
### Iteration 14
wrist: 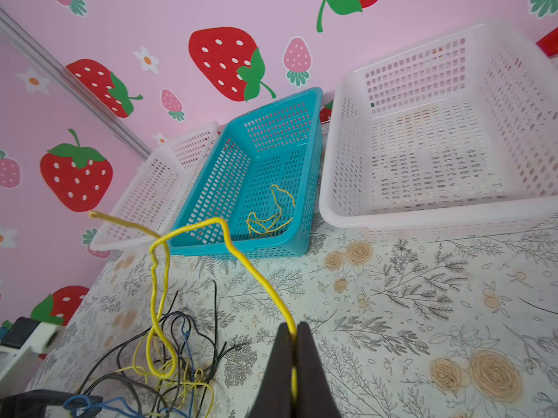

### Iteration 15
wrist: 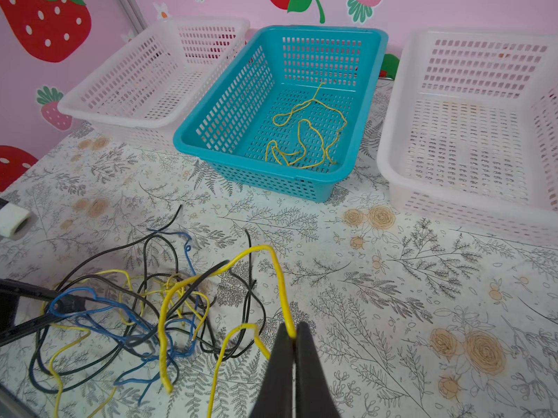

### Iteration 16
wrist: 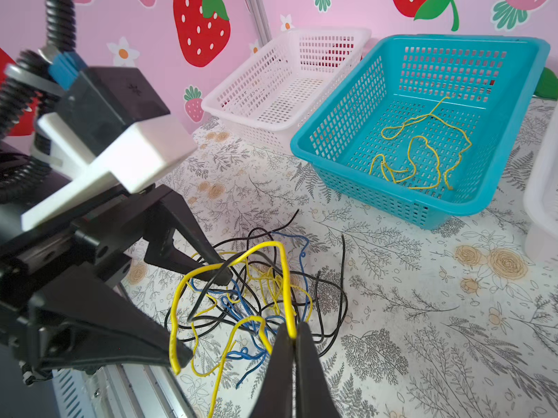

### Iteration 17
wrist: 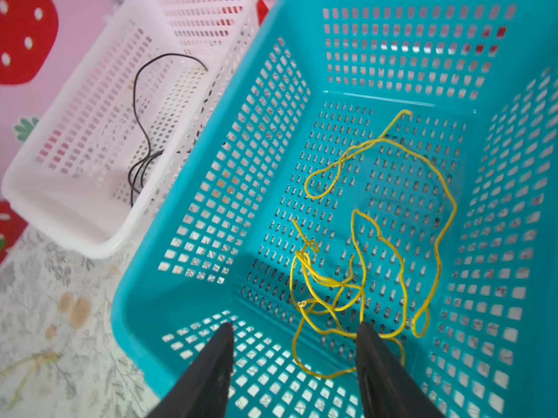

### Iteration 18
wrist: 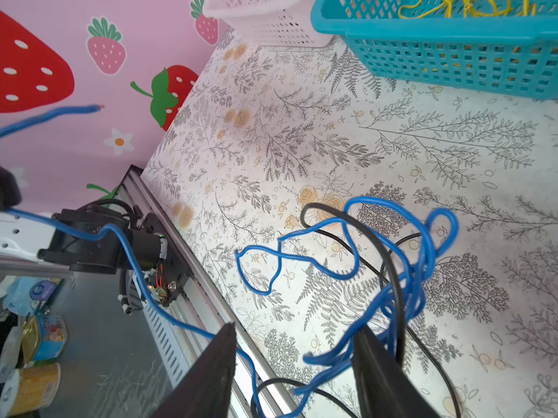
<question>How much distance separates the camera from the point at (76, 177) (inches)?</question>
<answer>23.4 inches</answer>
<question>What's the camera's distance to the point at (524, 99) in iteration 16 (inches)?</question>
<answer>10.8 inches</answer>
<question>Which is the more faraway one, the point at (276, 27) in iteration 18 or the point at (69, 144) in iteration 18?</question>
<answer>The point at (69, 144) in iteration 18</answer>
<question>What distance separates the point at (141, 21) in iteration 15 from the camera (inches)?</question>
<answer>27.8 inches</answer>
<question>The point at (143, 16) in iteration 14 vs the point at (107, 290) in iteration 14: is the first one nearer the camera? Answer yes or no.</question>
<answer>Yes</answer>
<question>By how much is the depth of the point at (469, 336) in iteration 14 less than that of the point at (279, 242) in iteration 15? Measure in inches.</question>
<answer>4.6 inches</answer>
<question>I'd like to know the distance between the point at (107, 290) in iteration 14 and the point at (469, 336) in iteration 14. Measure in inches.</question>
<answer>29.4 inches</answer>
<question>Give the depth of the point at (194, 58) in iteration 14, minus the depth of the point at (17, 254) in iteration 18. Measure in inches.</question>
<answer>10.5 inches</answer>
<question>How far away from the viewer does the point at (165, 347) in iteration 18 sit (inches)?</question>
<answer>14.9 inches</answer>
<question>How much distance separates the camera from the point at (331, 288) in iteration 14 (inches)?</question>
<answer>13.3 inches</answer>
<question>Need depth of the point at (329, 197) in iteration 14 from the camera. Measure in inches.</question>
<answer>11.7 inches</answer>
